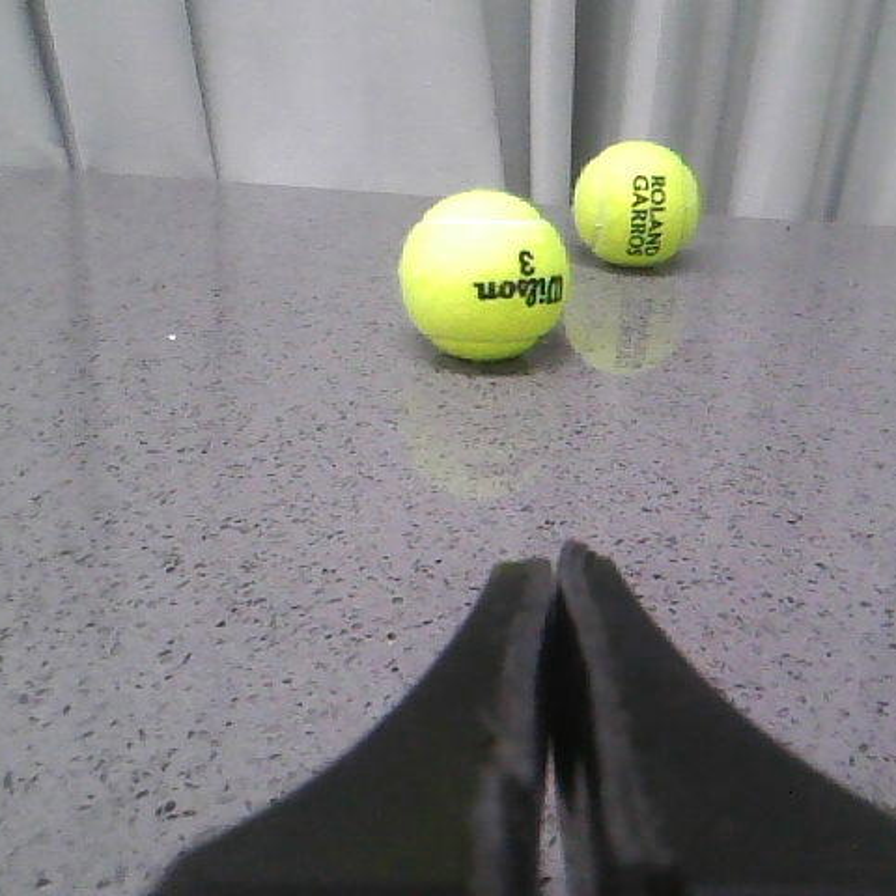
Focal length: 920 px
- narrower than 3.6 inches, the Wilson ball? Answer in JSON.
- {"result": true}
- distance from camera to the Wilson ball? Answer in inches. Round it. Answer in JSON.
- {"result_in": 13}
